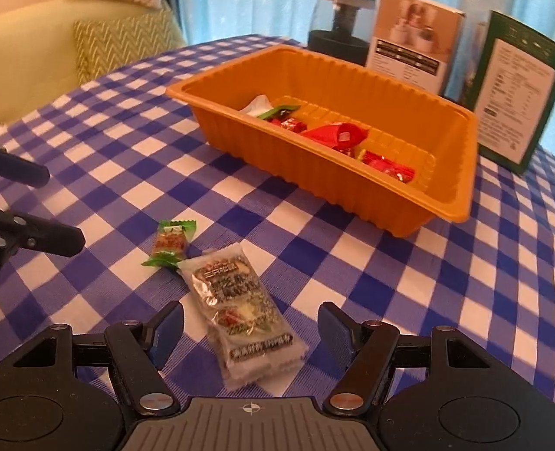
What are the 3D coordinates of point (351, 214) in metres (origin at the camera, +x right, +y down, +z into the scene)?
(0.062, -0.009, 0.269)

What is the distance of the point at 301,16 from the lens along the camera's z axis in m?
0.88

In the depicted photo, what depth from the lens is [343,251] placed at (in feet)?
0.78

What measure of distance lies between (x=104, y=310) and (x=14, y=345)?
7.0cm

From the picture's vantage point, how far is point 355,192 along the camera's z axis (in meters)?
0.25

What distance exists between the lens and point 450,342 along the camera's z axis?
7.8 centimetres

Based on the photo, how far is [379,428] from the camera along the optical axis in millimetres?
49

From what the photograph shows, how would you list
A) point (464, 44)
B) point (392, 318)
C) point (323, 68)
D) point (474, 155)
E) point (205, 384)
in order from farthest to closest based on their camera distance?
point (464, 44)
point (323, 68)
point (474, 155)
point (392, 318)
point (205, 384)

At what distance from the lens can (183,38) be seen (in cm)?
129.4

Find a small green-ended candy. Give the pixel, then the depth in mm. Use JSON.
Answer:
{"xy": [169, 243], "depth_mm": 207}

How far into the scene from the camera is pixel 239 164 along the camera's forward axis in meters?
0.30

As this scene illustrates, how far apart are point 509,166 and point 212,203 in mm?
412

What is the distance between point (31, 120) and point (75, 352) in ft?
1.41

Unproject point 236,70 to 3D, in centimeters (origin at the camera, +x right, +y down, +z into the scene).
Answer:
(-4.3, -17.4, 33.3)

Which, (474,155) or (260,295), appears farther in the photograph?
(474,155)

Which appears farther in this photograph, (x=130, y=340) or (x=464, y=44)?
(x=464, y=44)

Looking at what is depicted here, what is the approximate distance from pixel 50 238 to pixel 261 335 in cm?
12.4

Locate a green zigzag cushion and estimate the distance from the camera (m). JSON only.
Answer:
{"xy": [113, 45], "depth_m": 0.976}

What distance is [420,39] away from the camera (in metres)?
0.41

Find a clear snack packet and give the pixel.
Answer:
(247, 312)
